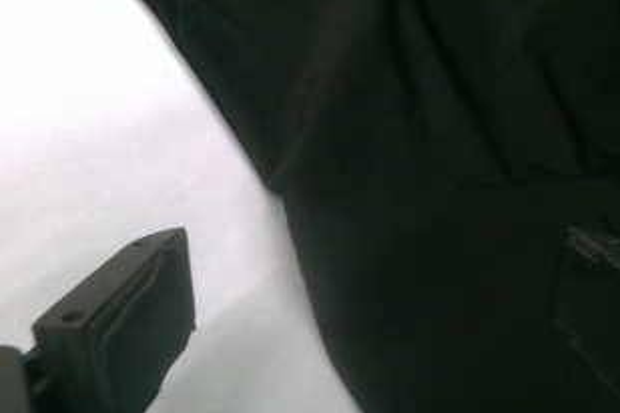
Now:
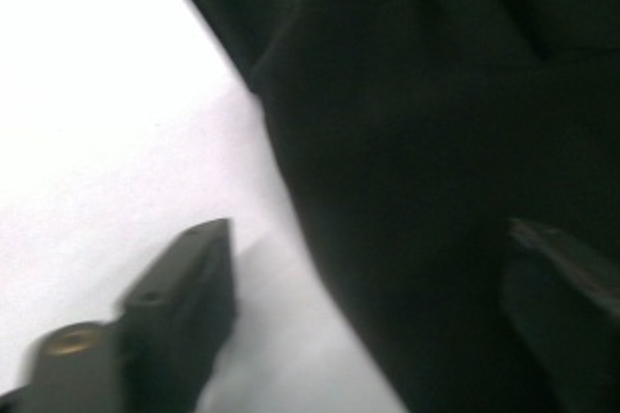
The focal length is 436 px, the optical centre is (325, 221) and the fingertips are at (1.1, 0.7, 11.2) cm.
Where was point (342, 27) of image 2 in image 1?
[345, 138]
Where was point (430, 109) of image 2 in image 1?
[417, 214]
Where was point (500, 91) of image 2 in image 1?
[470, 200]
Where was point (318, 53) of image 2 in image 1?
[326, 160]
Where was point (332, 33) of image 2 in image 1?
[337, 143]
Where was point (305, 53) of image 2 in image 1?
[316, 159]
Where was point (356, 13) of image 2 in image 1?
[356, 126]
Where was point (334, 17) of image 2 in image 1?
[339, 129]
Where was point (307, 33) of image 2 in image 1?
[318, 142]
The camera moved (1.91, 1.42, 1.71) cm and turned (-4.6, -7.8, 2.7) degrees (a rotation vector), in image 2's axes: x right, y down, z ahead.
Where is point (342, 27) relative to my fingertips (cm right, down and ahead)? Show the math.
Match in image 1: (345, 138)
Lens distortion: small
Without the rotation = (345, 138) rotated by (4.6, 7.8, -2.7) degrees = (401, 97)
Parallax in y = 97 - 27 = 70 px
Pixels from centre = 97 - 221 = -124 px
Depth = (focal length · move down - pixels from centre · move ahead) / parallax = (436 · 1.42 - (-124) · 1.71) / 70 = (619.12 - (-212.04)) / 70 = 831.16 / 70 = 11.9 cm
Right of the camera = (x - centre x) · depth / focal length = (342 - 325) · 11.9 / 436 = 0.5 cm
Down from the camera = (y - centre y) · depth / focal length = (27 - 221) · 11.9 / 436 = -5.3 cm
Offset = (right, down, depth) - fingertips = (0.5, -5.3, 11.9) - (1.1, 0.7, 11.2) = (-0.6, -6.0, 0.7) cm
Would closing now pinch that exact spot? no
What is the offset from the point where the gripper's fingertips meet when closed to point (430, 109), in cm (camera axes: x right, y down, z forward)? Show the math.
Match in image 1: (417, 214)
Lens distortion: small
Without the rotation = (417, 214) rotated by (4.6, 7.8, -2.7) degrees = (481, 172)
Parallax in y = 172 - 109 = 63 px
Pixels from centre = 172 - 221 = -49 px
Depth = (focal length · move down - pixels from centre · move ahead) / parallax = (436 · 1.42 - (-49) · 1.71) / 63 = (619.12 - (-83.79)) / 63 = 702.91 / 63 = 11.2 cm
Right of the camera = (x - centre x) · depth / focal length = (430 - 325) · 11.2 / 436 = 2.7 cm
Down from the camera = (y - centre y) · depth / focal length = (109 - 221) · 11.2 / 436 = -2.9 cm
Offset = (right, down, depth) - fingertips = (2.7, -2.9, 11.2) - (1.1, 0.7, 11.2) = (1.6, -3.6, 0.0) cm
Would closing now pinch that exact spot? no
